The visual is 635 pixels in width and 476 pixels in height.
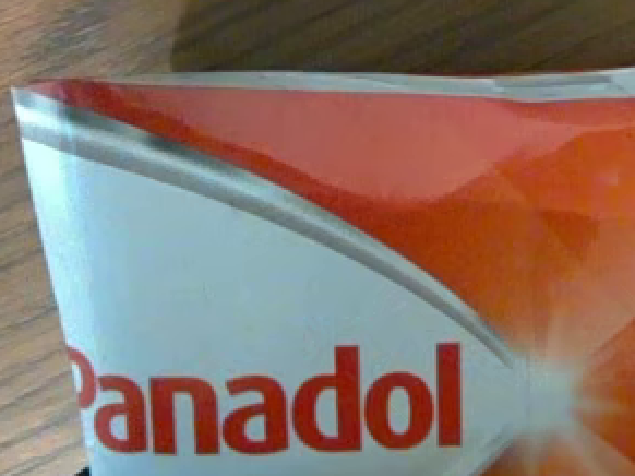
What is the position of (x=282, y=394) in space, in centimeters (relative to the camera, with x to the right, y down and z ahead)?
(-0.3, 1.3, 5.9)

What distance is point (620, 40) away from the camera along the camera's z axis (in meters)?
0.081

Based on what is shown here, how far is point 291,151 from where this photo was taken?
58 mm

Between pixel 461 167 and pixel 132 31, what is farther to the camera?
pixel 132 31

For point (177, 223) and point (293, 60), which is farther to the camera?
point (293, 60)

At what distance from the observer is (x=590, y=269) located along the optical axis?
5.5 centimetres

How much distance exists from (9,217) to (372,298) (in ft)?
0.212

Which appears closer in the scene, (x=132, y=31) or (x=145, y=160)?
(x=145, y=160)

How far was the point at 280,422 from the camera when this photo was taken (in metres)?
0.060

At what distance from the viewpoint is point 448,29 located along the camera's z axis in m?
0.086

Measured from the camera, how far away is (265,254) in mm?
58

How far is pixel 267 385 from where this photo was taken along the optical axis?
0.195 feet

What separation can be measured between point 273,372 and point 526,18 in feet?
0.175

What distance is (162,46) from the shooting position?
0.308ft

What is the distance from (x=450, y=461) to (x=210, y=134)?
0.109ft

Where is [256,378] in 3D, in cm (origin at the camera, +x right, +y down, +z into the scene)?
(-0.5, 1.1, 6.0)

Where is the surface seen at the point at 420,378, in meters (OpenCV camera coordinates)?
(0.008, 0.011, 0.057)

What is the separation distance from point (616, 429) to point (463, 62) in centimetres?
4.8

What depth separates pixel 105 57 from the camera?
9.6cm
